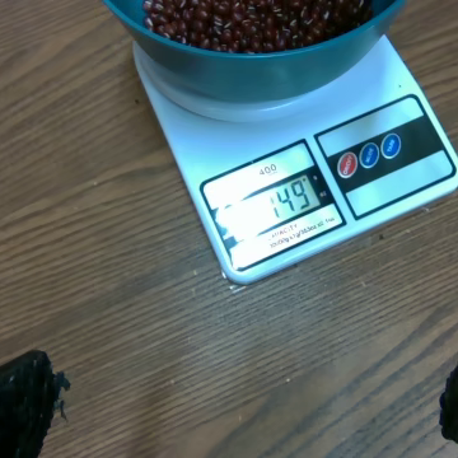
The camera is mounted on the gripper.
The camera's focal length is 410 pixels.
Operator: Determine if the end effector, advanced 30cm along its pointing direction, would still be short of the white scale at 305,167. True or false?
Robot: False
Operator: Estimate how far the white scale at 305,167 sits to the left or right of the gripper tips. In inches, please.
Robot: Right by 1.1in
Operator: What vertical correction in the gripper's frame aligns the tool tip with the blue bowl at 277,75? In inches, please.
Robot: Up by 2.1in
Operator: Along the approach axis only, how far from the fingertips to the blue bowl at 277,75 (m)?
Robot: Roughly 0.120m
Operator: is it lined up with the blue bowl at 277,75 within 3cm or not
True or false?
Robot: False
